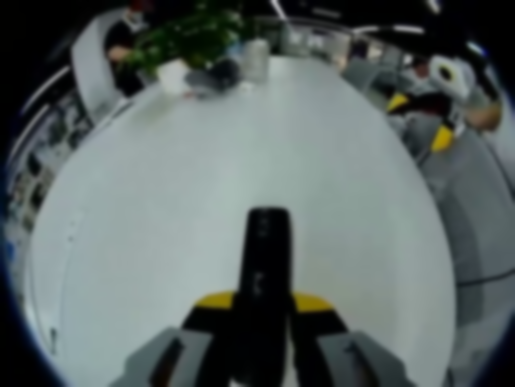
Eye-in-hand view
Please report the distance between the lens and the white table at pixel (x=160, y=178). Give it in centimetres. 19.3
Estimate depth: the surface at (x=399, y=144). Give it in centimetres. 25.3
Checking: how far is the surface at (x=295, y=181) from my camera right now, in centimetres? 18.7
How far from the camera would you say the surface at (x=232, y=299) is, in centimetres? 9.3
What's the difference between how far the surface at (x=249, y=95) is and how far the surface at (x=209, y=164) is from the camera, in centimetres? 13.3
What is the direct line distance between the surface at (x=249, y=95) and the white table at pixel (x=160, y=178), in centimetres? 28.5
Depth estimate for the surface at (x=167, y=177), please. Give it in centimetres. 19.4
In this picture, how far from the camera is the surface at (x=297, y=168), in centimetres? 19.9
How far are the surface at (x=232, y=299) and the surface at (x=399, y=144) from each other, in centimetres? 38.7
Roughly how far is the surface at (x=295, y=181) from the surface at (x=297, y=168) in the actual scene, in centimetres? 2.3
